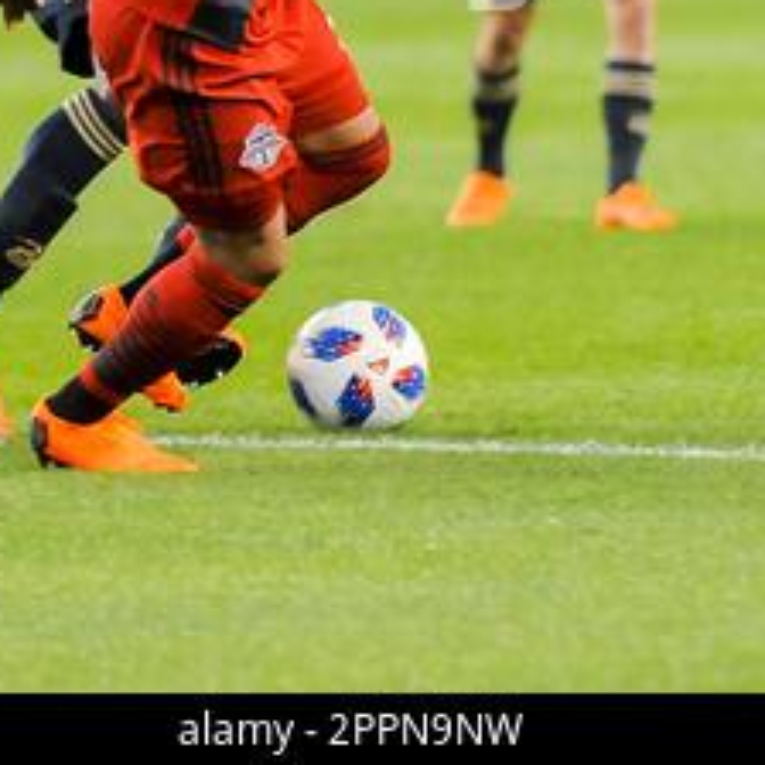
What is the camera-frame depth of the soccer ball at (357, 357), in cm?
1634.4
